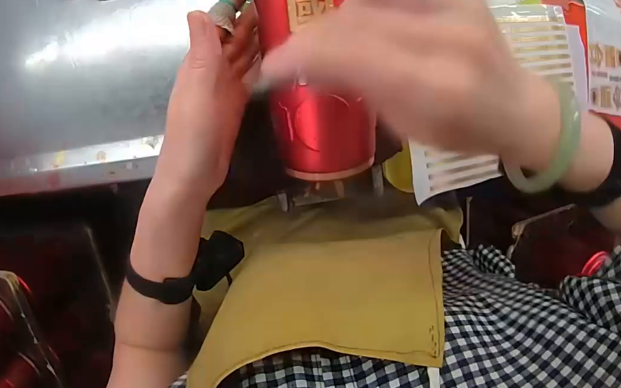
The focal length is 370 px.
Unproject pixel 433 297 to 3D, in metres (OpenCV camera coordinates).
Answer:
(0.083, 0.074, 0.236)

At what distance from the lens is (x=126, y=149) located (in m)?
0.347

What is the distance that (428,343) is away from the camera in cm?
20.5

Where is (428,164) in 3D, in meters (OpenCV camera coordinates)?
(0.121, -0.027, 0.362)

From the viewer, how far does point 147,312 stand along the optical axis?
0.297 metres

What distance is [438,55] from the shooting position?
12.8 centimetres

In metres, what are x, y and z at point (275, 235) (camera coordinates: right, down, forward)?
(-0.035, 0.042, 0.369)

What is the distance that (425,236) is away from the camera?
0.310 meters

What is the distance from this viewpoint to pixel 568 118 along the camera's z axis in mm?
172

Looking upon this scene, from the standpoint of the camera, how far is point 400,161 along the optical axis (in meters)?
0.364

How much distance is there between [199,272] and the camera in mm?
326

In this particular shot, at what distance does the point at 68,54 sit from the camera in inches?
12.71
